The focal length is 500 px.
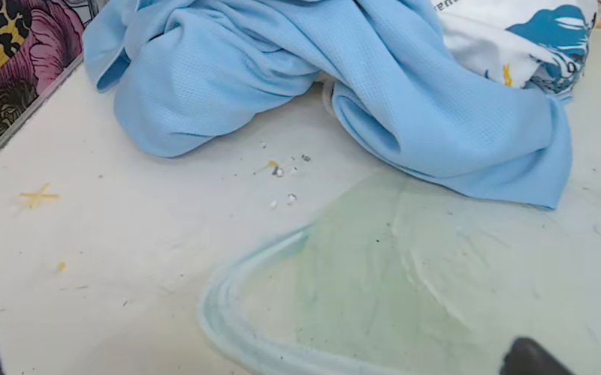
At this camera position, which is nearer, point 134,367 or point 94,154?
point 134,367

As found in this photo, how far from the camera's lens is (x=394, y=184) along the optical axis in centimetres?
29.7

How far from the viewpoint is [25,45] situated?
0.39 meters

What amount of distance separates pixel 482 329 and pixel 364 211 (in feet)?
0.25

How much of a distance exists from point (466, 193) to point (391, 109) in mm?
66

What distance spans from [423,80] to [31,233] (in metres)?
0.22

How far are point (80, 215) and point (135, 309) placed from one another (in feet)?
0.23

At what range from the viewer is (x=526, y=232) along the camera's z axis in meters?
0.28

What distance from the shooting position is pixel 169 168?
1.007 ft

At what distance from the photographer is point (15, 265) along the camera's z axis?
0.26 m

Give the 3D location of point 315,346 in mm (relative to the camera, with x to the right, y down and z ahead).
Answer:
(4, 61, 236)

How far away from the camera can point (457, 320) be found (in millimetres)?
244

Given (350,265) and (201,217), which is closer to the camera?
(350,265)

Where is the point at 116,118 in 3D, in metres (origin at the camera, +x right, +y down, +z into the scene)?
(-0.127, -0.045, 0.333)

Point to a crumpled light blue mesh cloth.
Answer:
(255, 17)

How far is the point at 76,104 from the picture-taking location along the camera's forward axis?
34.4 centimetres

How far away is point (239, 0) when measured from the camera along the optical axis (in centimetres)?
26.3

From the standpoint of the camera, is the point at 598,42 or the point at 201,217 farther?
the point at 598,42
